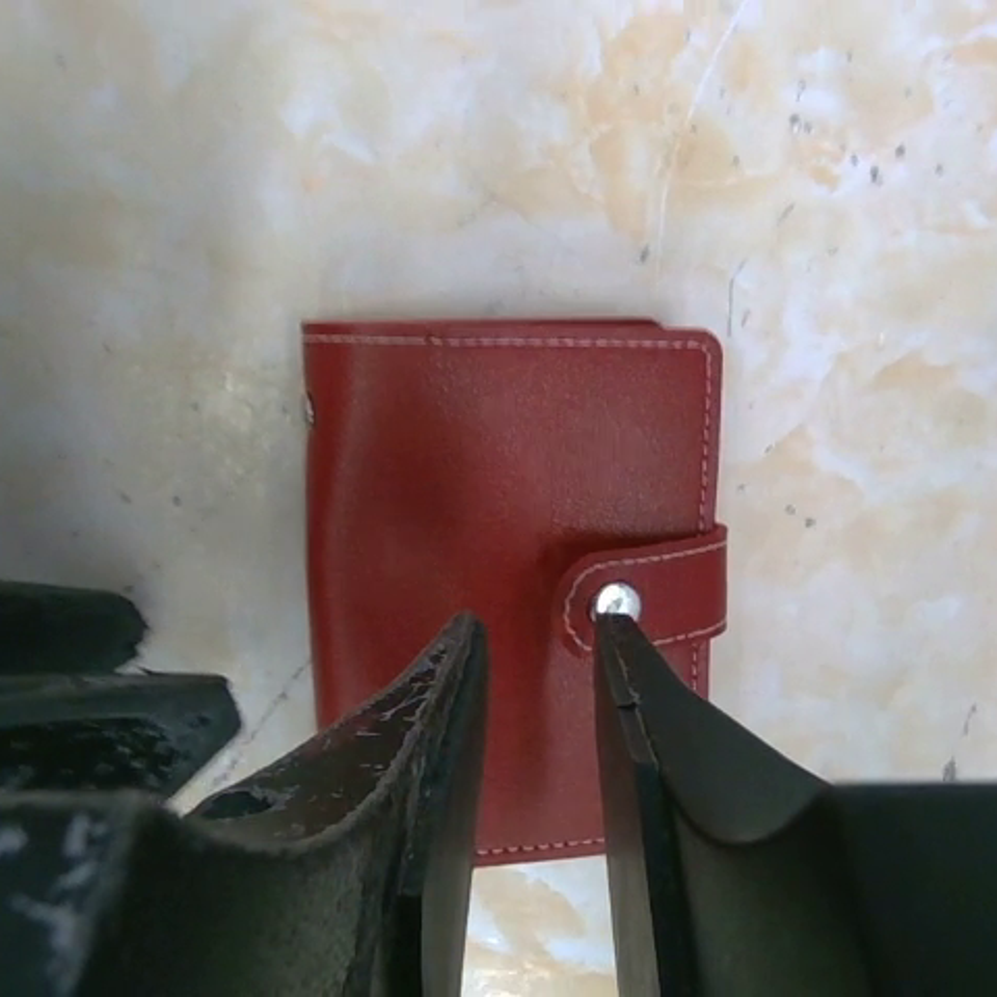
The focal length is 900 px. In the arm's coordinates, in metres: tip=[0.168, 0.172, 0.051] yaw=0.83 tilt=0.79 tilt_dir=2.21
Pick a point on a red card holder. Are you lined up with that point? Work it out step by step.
Red card holder: pixel (514, 437)
Where the gripper would land if it went straight down: (525, 602)
Error right in the picture ~ -0.003 m
Error up in the picture ~ 0.031 m
Picture right, in the arm's axes = (cos(yaw), sin(yaw)) = (cos(0.83), sin(0.83)) = (0.675, 0.738)
Picture up, in the arm's axes = (-sin(yaw), cos(yaw)) = (-0.738, 0.675)
Move = error right * picture right + error up * picture up = -0.003 * (0.675, 0.738) + 0.031 * (-0.738, 0.675) = (-0.025, 0.019) m
Target = tip + move = (0.168, 0.172) + (-0.025, 0.019) = (0.143, 0.191) m
Length of the move = sqrt((-0.025)**2 + 0.019**2) = 0.031 m
Lined up (within 0.02 m)? 0.031 >= 0.02, so no
